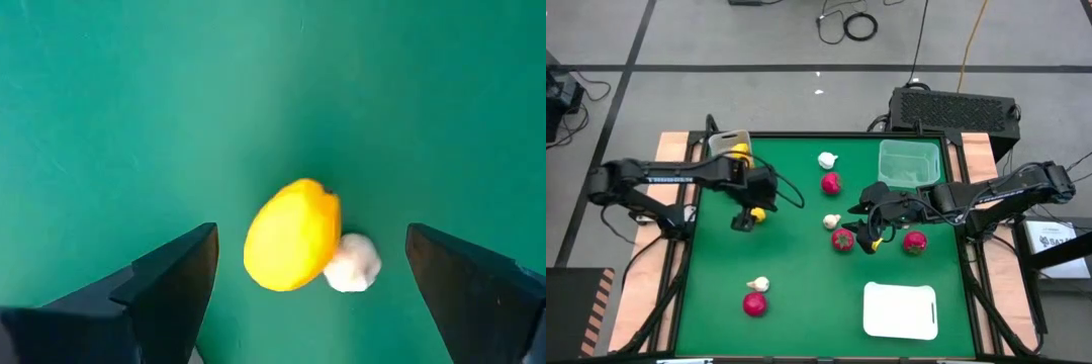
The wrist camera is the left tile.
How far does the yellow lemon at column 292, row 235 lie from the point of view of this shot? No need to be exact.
The depth of the yellow lemon at column 292, row 235 is 18 centimeters.
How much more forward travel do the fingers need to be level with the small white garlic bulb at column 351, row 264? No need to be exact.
Projected onto the approach axis, the distance from the fingertips to the small white garlic bulb at column 351, row 264 comes to 7 centimeters.
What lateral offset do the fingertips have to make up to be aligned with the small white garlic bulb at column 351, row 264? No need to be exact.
Seen from the wrist camera, the small white garlic bulb at column 351, row 264 is offset from the fingertips by 3 centimeters right.
